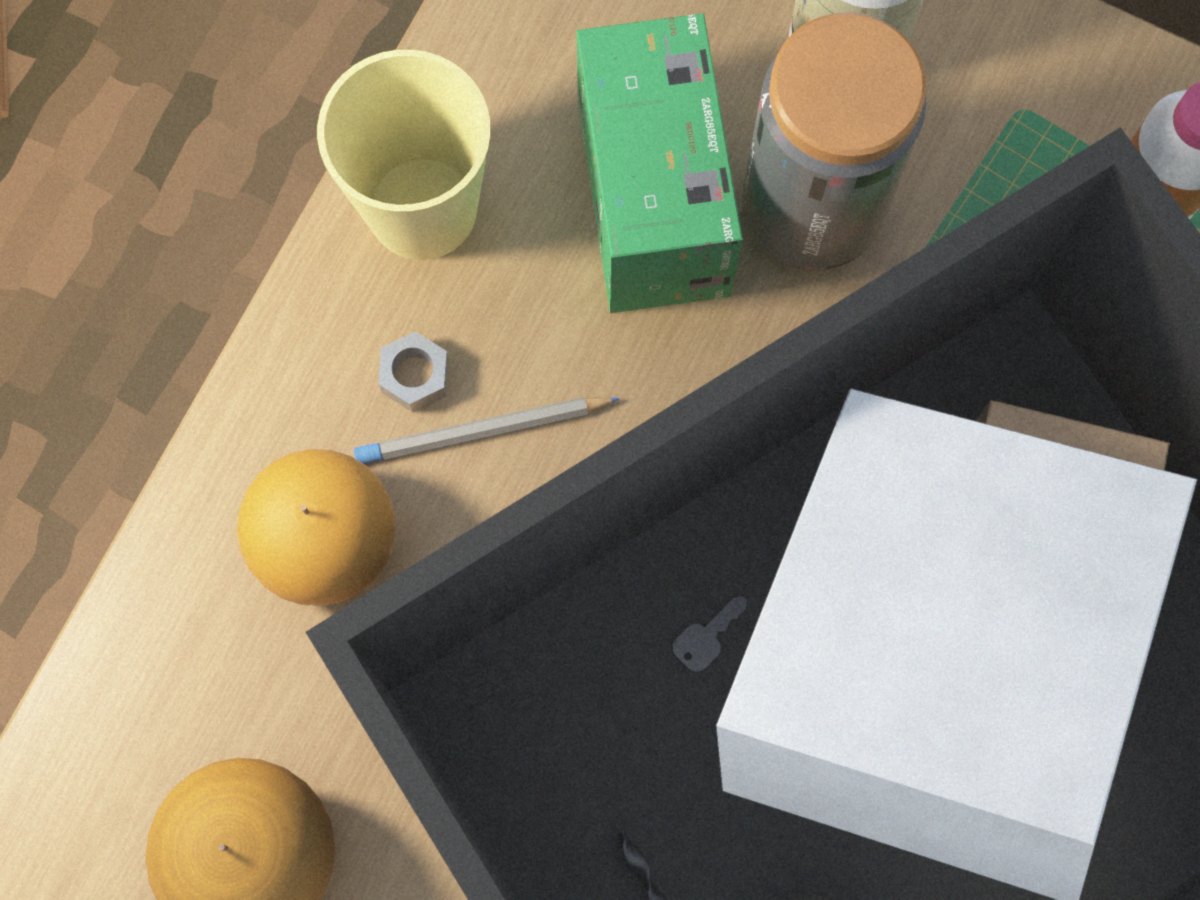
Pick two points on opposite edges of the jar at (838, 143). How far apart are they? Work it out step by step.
Real span: about 7.0 cm
Edge pixels: (757, 116), (906, 166)
Span in the image = sqrt((906 - 757)^2 + (166 - 116)^2) = 157 px
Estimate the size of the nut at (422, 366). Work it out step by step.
Real span: about 3.6 cm
Edge pixels: (380, 387), (447, 355)
Span in the image = sqrt((447 - 380)^2 + (387 - 355)^2) = 74 px
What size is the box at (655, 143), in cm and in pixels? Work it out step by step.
Real span: about 13.9 cm
Edge pixels: (637, 22), (680, 303)
Span in the image = sqrt((680 - 637)^2 + (303 - 22)^2) = 284 px
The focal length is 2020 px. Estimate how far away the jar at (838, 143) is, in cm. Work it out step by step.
Distance from the camera = focal length * real span / span in the image = 2020 * 7.0 / 157 = 90.1 cm
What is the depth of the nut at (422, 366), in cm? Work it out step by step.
Distance from the camera = focal length * real span / span in the image = 2020 * 3.6 / 74 = 98.3 cm
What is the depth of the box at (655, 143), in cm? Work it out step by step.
Distance from the camera = focal length * real span / span in the image = 2020 * 13.9 / 284 = 98.9 cm
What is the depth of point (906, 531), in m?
0.817
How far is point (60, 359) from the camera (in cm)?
185.4
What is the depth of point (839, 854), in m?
0.947
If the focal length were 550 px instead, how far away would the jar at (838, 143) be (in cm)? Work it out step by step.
Distance from the camera = focal length * real span / span in the image = 550 * 7.0 / 157 = 24.5 cm
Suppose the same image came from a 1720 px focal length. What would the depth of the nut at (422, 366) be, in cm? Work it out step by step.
Distance from the camera = focal length * real span / span in the image = 1720 * 3.6 / 74 = 83.7 cm
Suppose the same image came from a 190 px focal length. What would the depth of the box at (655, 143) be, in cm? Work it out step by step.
Distance from the camera = focal length * real span / span in the image = 190 * 13.9 / 284 = 9.3 cm
